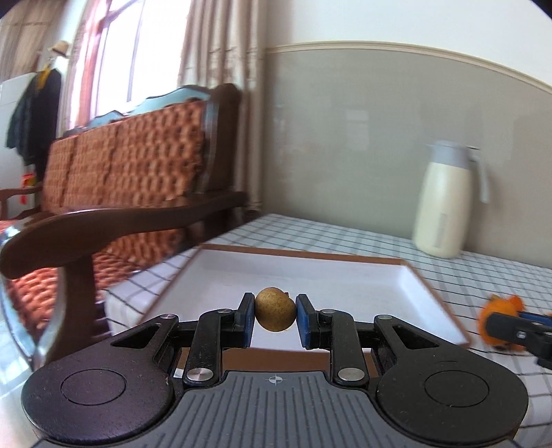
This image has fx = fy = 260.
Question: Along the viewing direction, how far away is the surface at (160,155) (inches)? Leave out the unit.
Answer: 27.8

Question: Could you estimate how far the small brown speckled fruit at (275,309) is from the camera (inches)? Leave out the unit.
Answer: 5.0

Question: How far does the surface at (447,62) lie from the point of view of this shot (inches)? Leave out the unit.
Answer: 18.7

